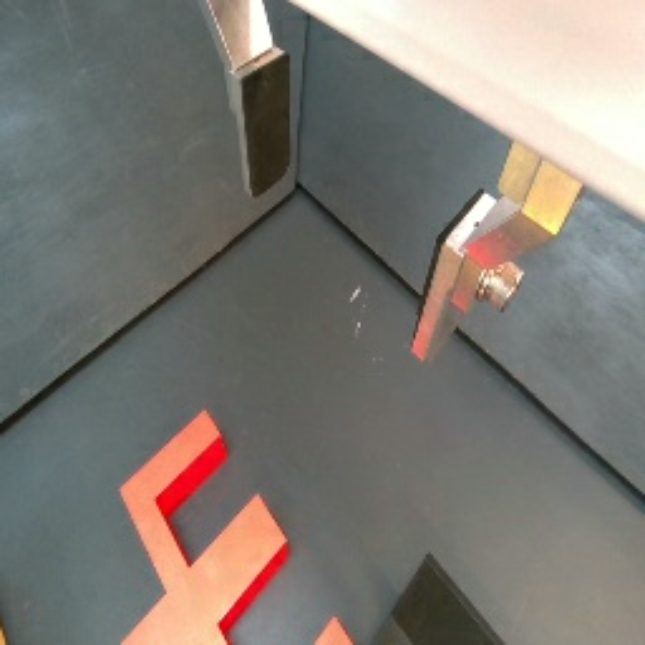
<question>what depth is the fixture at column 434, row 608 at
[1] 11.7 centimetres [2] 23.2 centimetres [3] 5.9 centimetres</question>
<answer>[2]</answer>
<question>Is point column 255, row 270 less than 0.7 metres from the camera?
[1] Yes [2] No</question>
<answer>[1]</answer>
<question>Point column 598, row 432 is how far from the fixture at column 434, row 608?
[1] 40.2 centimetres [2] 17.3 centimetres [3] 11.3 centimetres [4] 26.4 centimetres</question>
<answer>[2]</answer>
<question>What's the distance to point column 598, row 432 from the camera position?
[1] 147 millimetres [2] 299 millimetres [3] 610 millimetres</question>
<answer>[2]</answer>
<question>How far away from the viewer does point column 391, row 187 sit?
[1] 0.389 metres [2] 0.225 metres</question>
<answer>[1]</answer>
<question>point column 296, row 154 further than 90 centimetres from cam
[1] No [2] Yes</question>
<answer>[1]</answer>
